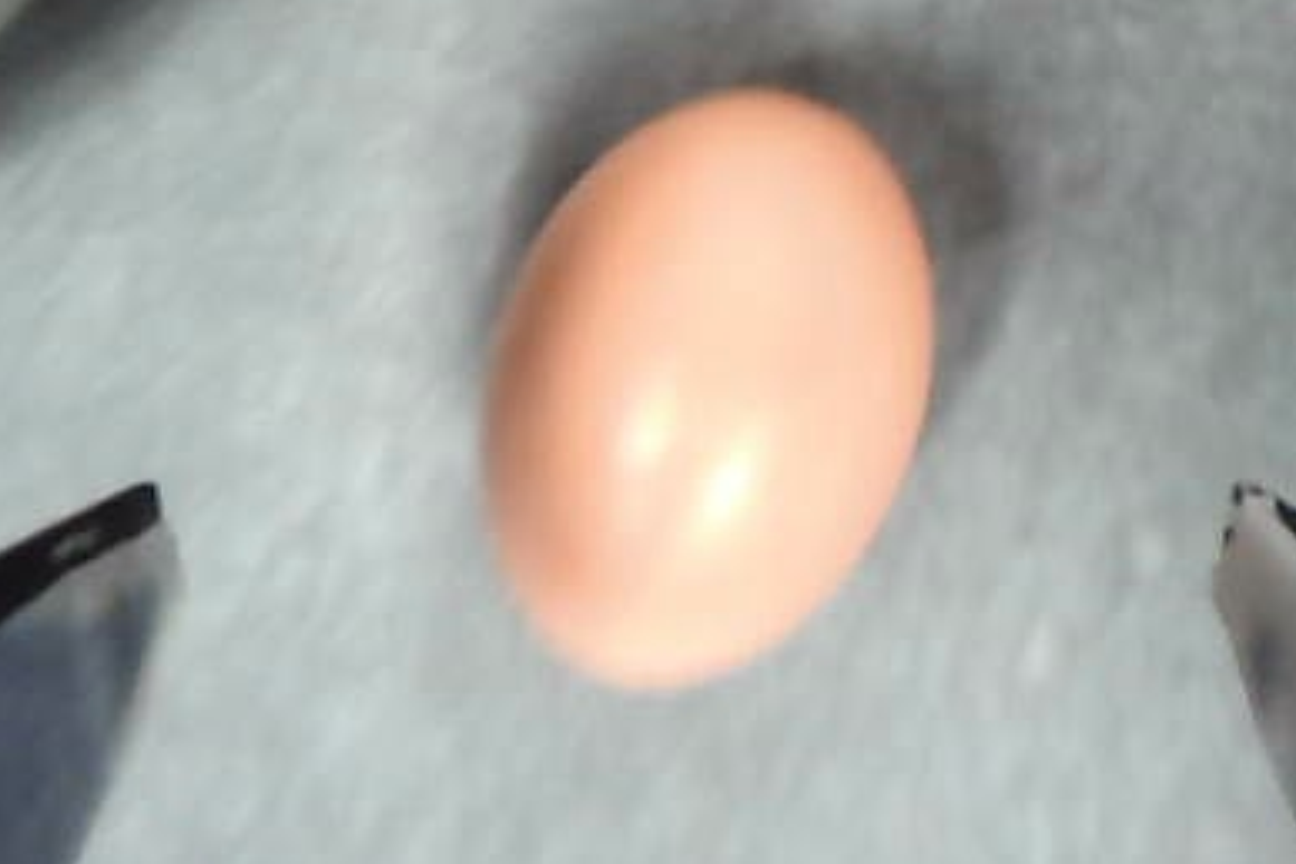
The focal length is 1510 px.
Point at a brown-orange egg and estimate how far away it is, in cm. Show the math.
Pixel: (711, 383)
Edge pixels: (711, 95), (711, 678)
Size in the image = 678 − 95 = 583 px
True size ≈ 5.8 cm
Distance from the camera = focal length × true size / size in the image = 1510 × 5.8 / 583 = 15.0 cm
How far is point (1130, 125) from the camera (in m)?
0.168
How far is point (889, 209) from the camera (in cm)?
14.6
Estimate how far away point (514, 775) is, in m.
0.178
